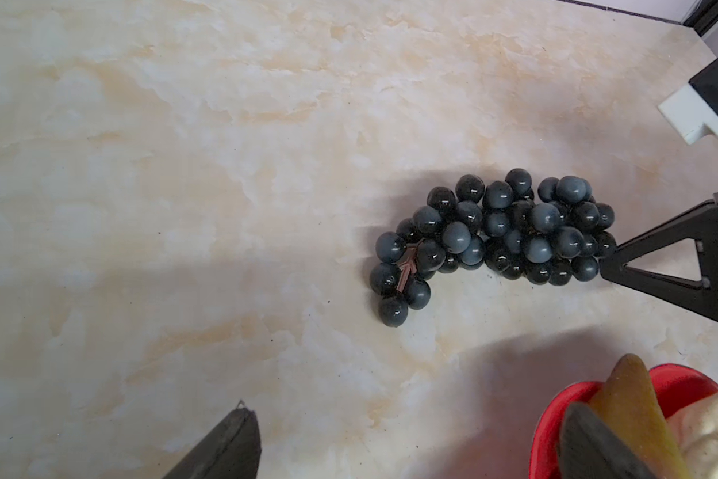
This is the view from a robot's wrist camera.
Prompt: Report fingertip-to-brown pear range.
(A) 66.1 centimetres (B) 30.8 centimetres (C) 14.4 centimetres (D) 141.6 centimetres
Response: C

Prompt: How far must the end effector move forward until its tips are level with the red scalloped fruit bowl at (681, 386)?
(A) 5.0 centimetres (B) 9.7 centimetres
Response: B

Prompt: Relative to the gripper, is the red scalloped fruit bowl on the left?
(A) Yes (B) No
Response: B

